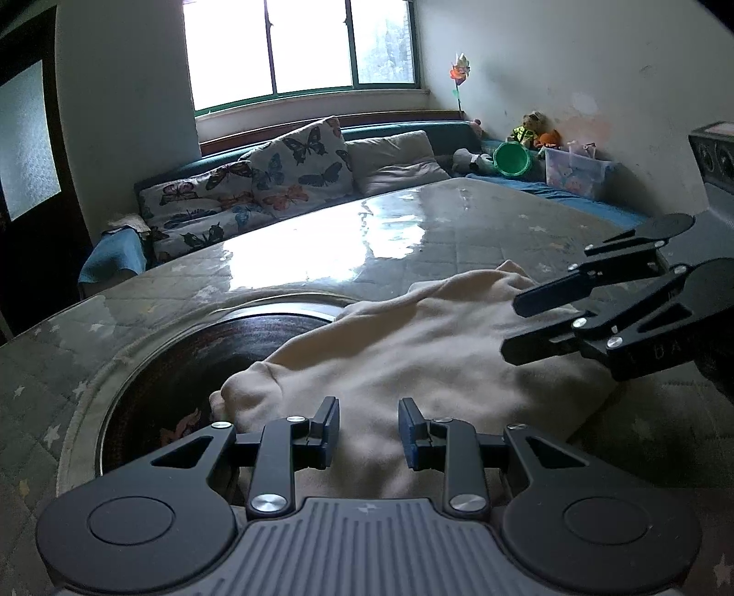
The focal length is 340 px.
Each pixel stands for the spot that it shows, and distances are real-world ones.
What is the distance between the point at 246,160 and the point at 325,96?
121.1 centimetres

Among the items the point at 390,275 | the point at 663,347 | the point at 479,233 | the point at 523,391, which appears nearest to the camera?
the point at 663,347

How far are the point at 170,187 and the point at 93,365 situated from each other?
5.031ft

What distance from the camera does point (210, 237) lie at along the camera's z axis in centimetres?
140.4

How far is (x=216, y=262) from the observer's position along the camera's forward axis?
1.421 ft

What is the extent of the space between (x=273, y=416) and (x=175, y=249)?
58.19 inches

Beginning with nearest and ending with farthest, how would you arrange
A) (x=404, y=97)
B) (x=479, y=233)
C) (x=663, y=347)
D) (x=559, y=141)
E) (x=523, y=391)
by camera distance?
(x=663, y=347) < (x=523, y=391) < (x=479, y=233) < (x=559, y=141) < (x=404, y=97)

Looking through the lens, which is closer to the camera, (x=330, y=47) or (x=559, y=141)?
(x=559, y=141)

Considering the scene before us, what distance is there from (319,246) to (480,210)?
0.270 m

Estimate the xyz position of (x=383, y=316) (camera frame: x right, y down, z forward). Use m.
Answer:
(0.009, -0.005, 0.248)

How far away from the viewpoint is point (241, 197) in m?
1.561

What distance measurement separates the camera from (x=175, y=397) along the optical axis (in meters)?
0.236

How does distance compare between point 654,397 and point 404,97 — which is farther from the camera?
point 404,97

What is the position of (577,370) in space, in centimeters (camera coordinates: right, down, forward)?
(12.6, 2.9, 17.9)

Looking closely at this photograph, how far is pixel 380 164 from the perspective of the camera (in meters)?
1.854

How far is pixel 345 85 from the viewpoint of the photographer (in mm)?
2397

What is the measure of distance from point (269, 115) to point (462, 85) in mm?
1591

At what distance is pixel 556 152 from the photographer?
1.590 meters

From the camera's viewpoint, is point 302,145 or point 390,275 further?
point 302,145

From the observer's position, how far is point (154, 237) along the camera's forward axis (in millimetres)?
1340

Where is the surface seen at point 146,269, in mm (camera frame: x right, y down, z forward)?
(-1002, -243, 1281)

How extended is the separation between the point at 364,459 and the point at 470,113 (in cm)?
297.7

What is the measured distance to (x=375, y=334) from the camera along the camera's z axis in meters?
0.238
